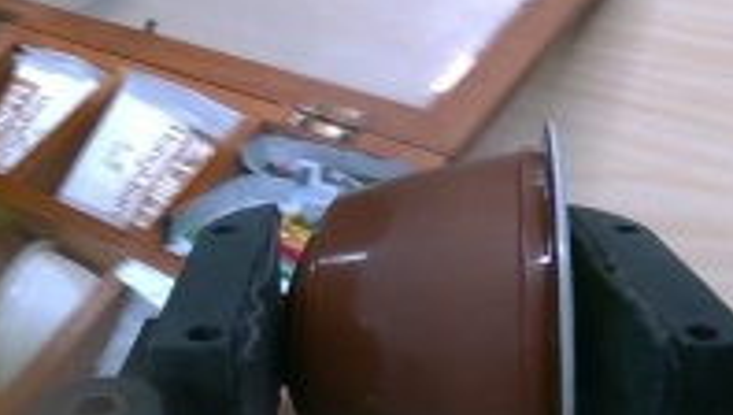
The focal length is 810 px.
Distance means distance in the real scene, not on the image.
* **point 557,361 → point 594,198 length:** 21.1 centimeters
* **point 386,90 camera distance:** 29.3 centimeters
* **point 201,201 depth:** 24.5 centimeters
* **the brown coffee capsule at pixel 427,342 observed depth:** 8.6 centimeters
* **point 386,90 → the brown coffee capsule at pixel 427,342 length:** 21.4 centimeters
